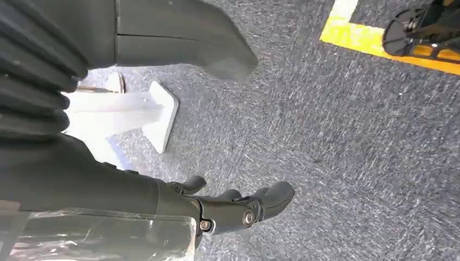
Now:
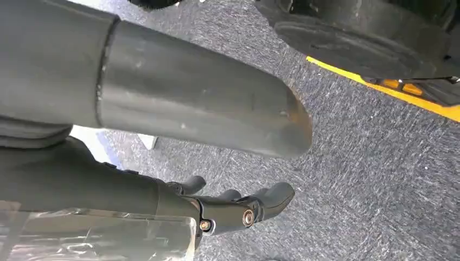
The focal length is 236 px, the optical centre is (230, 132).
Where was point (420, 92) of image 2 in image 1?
[459, 57]
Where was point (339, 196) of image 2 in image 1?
[368, 187]
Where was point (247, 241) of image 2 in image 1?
[266, 243]
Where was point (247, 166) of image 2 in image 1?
[262, 162]
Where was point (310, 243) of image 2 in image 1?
[337, 243]
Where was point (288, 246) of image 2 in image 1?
[313, 247]
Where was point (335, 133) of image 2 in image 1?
[358, 117]
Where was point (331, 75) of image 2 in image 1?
[349, 53]
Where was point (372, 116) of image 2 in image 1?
[401, 92]
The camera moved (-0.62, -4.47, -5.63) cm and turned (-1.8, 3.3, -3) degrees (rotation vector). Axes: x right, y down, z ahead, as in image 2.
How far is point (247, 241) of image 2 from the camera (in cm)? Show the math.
In image 1: (266, 243)
Lens distortion: small
With the camera's turn undone = (266, 243) rotated by (1.8, -3.3, 3) degrees = (246, 235)
Parallax in y = 235 − 241 = -6 px, too small to triangulate
Depth by eye ≈ 88.7 cm
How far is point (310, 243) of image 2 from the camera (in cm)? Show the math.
In image 1: (337, 243)
Lens distortion: small
With the camera's turn undone = (337, 243) rotated by (1.8, -3.3, 3) degrees = (314, 237)
Parallax in y = 237 − 243 = -6 px, too small to triangulate
Depth by eye ≈ 71.9 cm
